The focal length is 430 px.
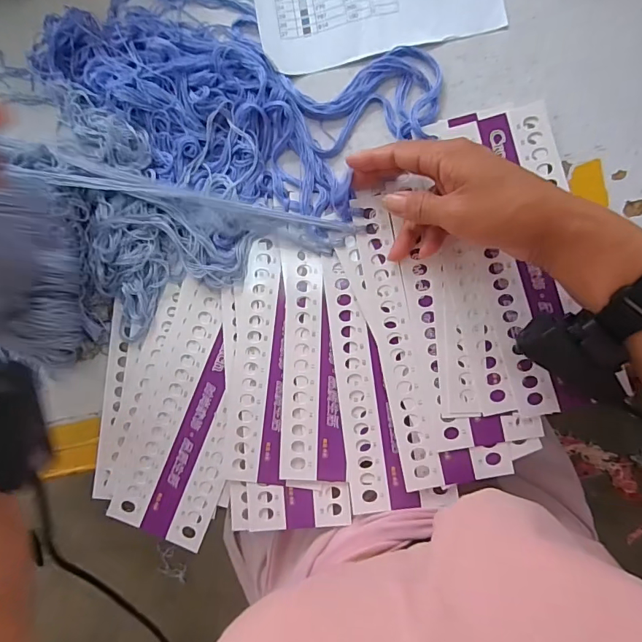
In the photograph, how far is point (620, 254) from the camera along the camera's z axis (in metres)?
0.25

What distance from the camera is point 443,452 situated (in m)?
0.34

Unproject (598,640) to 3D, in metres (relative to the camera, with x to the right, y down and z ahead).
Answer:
(0.104, 0.120, 0.158)

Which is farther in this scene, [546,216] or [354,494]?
[354,494]

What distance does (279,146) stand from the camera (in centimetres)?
37.4

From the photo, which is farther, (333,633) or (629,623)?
(333,633)

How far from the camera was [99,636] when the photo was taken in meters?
1.18

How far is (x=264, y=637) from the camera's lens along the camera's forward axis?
20.1cm

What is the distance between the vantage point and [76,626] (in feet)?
3.75

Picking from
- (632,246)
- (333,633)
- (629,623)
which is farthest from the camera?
(632,246)

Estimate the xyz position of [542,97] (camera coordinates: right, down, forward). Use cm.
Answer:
(18.1, -18.3, 34.8)

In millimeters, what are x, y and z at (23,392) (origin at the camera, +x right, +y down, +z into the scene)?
(-162, 39, 233)

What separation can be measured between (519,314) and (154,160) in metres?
0.34

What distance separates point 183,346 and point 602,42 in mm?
427

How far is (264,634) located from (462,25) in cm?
45.5

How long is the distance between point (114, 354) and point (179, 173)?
0.563ft

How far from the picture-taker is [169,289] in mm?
376

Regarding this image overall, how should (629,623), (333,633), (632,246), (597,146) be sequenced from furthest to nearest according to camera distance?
(597,146) → (632,246) → (333,633) → (629,623)

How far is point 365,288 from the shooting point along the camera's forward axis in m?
0.35

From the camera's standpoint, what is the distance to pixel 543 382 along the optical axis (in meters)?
0.33

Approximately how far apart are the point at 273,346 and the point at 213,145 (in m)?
0.18

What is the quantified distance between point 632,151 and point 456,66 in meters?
0.16

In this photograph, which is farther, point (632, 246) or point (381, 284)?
point (381, 284)
